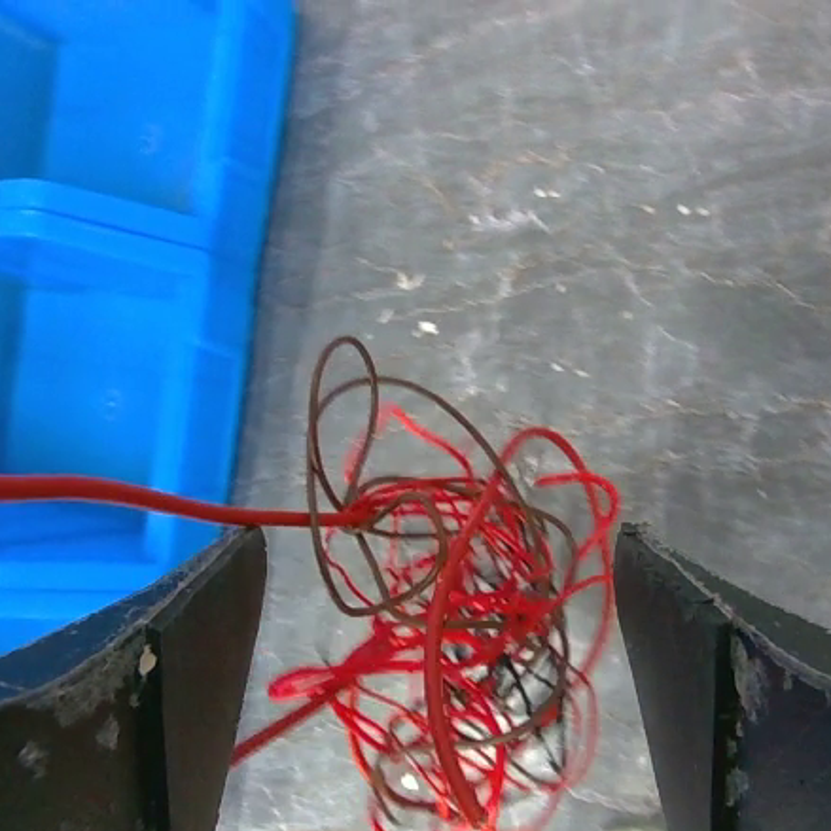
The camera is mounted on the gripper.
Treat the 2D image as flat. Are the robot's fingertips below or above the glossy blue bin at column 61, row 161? below
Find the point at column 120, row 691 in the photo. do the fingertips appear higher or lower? higher
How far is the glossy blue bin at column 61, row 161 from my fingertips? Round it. about 0.43 m
